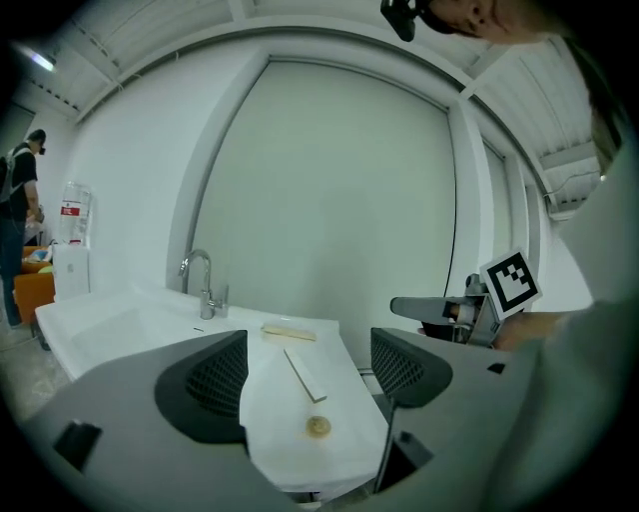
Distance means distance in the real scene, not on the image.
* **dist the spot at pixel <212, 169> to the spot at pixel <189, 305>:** 0.658 meters
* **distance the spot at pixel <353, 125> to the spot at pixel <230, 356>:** 1.044 meters
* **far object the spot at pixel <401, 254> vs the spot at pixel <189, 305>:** The spot at pixel <401, 254>
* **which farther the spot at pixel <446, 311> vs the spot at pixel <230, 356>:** The spot at pixel <446, 311>
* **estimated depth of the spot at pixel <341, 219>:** 0.700 meters
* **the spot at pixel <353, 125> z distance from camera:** 0.689 meters
